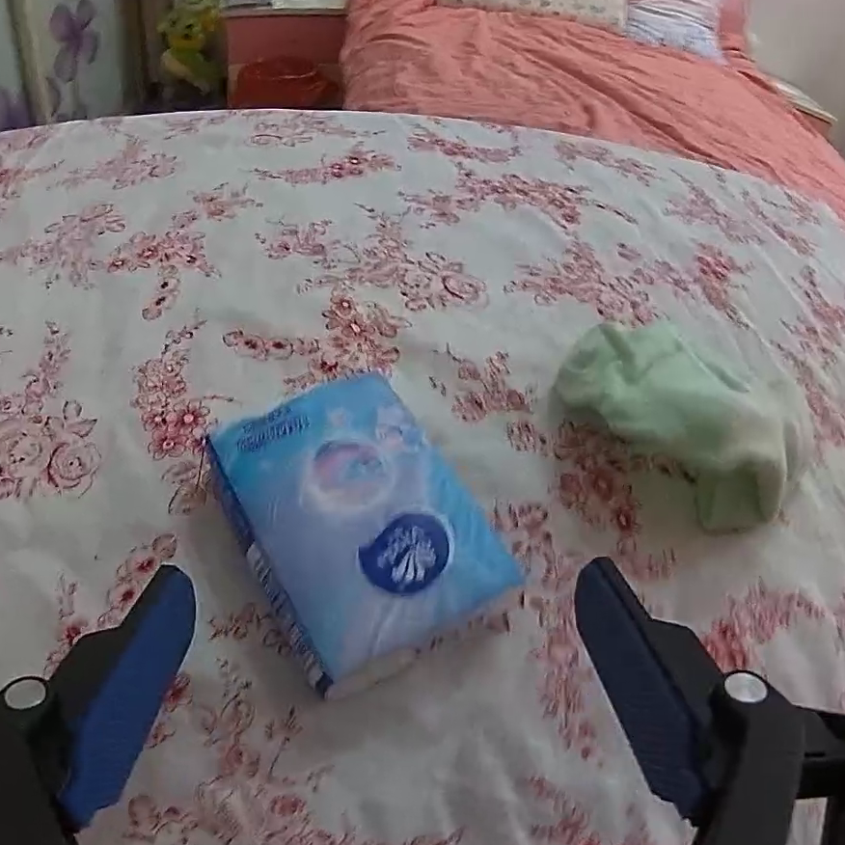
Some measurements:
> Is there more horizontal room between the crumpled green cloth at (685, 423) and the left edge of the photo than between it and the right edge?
yes
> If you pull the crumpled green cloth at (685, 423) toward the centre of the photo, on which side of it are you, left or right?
left
